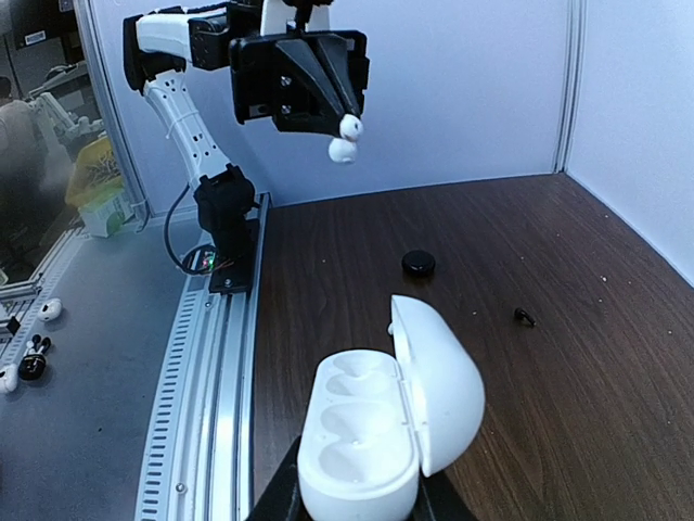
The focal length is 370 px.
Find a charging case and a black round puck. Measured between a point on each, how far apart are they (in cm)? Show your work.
Charging case: at (386, 418), depth: about 7.2 cm
Black round puck: at (418, 261), depth: about 53.5 cm
Difference across the image: about 9.4 cm
Depth difference = 53.5 - 7.2 = 46.3 cm
Total distance = sqrt(difference across the image^2 + depth difference^2) = sqrt(9.4^2 + 46.3^2) = 47.2 cm
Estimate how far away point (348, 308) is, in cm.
49.2
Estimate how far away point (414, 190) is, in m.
0.741
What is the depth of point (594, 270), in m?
0.501
